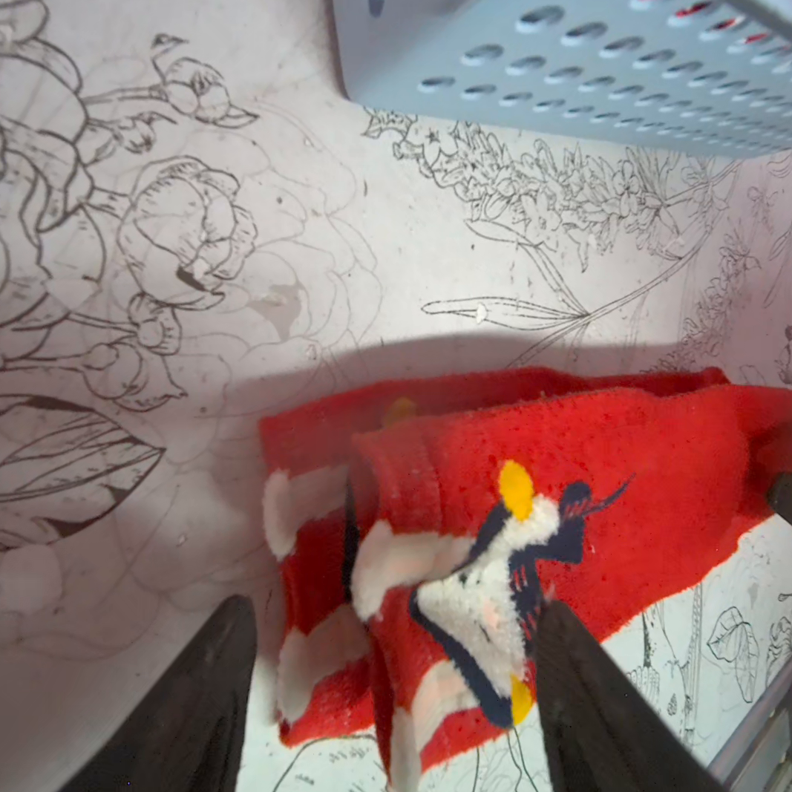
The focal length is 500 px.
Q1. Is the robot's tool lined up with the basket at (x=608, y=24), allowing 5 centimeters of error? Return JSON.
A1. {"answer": false}

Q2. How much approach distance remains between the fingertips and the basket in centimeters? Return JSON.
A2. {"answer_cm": 5.8}

